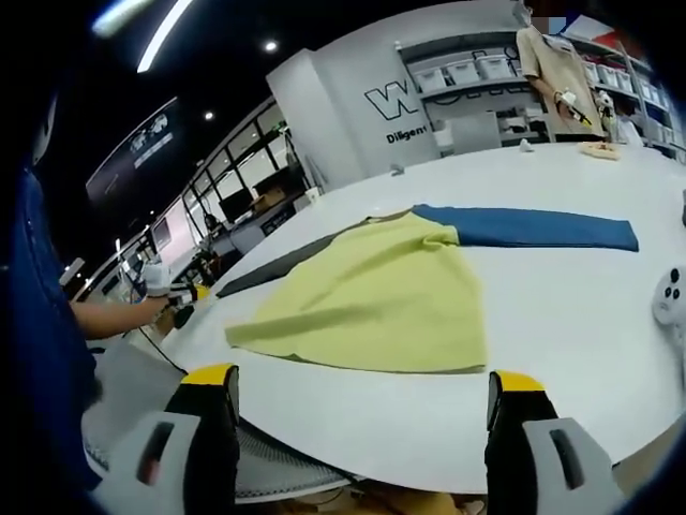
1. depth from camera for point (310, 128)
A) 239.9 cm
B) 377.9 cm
A
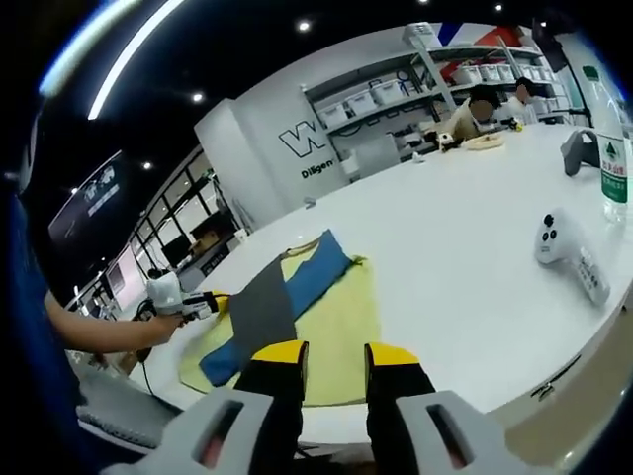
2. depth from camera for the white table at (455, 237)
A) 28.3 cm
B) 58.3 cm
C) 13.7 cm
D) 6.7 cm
A
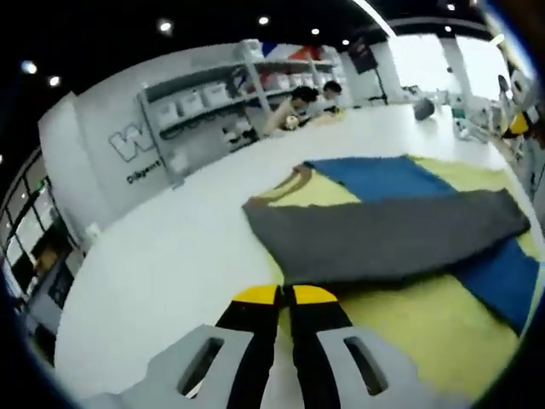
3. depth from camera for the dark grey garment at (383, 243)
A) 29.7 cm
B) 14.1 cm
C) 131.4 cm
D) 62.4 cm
B
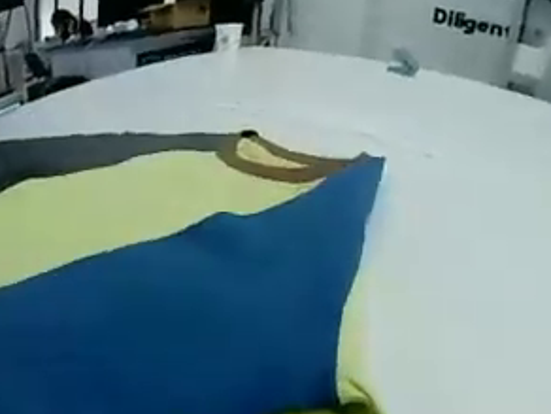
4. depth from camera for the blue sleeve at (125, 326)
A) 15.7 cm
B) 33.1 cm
A
